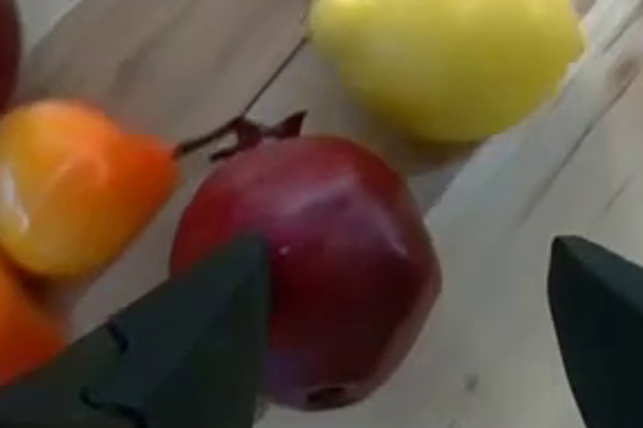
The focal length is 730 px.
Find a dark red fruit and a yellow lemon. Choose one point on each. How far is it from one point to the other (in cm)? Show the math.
Dark red fruit: at (317, 267), depth ~ 11.0 cm
Yellow lemon: at (446, 25), depth ~ 12.8 cm
Gap in the image plane ~ 4.5 cm
Depth gap = 12.8 - 11.0 = 1.8 cm
Distance = sqrt(gap in the image plane**2 + depth gap**2) = sqrt(4.5**2 + 1.8**2) = 4.8 cm
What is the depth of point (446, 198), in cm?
16.0
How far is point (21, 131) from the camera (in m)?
0.129
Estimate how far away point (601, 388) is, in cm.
8.8
